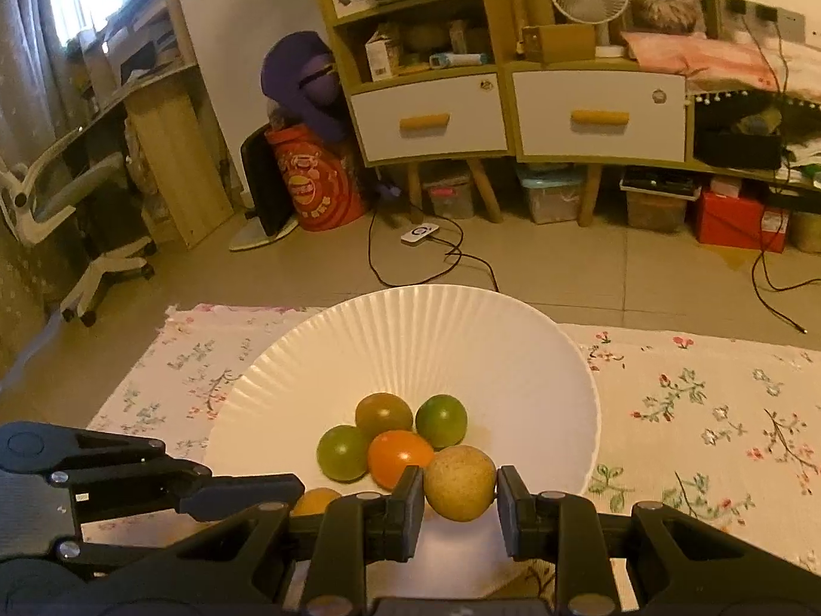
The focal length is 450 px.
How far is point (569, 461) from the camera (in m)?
0.187
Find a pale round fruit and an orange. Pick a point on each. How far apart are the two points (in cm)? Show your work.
Pale round fruit: at (461, 474), depth ≈ 14.2 cm
Orange: at (395, 449), depth ≈ 21.5 cm
Difference in the image plane ≈ 3.3 cm
Depth difference = 21.5 - 14.2 = 7.3 cm
Straight-line distance = sqrt(difference in the image plane^2 + depth difference^2) = sqrt(3.3^2 + 7.3^2) = 8.0 cm
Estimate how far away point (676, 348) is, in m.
0.266
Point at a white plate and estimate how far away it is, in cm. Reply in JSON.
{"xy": [481, 347], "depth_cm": 26.2}
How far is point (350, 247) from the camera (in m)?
1.136
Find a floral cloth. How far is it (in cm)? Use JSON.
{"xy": [809, 454], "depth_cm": 18.9}
